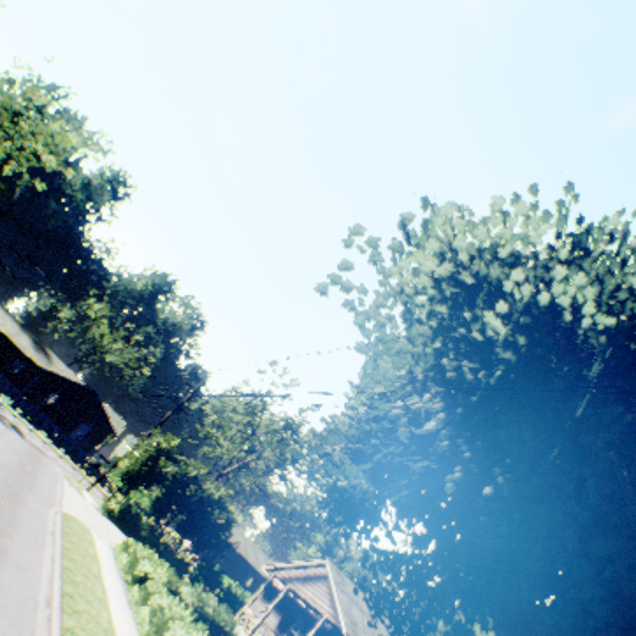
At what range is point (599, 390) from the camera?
10370 mm

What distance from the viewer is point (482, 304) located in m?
11.6

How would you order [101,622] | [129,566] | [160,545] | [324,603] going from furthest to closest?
1. [160,545]
2. [324,603]
3. [129,566]
4. [101,622]

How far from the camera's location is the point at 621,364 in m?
10.6

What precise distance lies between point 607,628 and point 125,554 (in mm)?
21210

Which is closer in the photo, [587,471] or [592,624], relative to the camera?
[587,471]

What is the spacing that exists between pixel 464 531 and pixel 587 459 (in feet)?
15.4

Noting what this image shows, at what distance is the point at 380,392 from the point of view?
694 inches

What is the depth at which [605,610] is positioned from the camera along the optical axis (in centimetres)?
920

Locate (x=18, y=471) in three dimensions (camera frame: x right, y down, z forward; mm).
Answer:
(-13595, 7253, 26414)

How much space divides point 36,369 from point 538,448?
6948cm

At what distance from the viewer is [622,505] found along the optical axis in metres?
9.66

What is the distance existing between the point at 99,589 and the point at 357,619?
1261 cm

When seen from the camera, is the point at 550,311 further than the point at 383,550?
No

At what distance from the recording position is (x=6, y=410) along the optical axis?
4786cm

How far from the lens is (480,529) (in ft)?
43.2

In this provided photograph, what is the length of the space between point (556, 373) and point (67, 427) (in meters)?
69.0

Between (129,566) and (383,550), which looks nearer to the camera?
(383,550)

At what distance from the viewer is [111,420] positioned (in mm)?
72176

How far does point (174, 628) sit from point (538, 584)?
11080 mm

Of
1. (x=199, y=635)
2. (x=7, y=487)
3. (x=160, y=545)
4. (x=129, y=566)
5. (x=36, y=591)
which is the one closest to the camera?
(x=36, y=591)

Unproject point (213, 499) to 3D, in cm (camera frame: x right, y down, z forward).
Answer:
(-785, 1410, 4225)

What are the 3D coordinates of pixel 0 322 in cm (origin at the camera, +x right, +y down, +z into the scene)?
(-3551, 122, 6815)
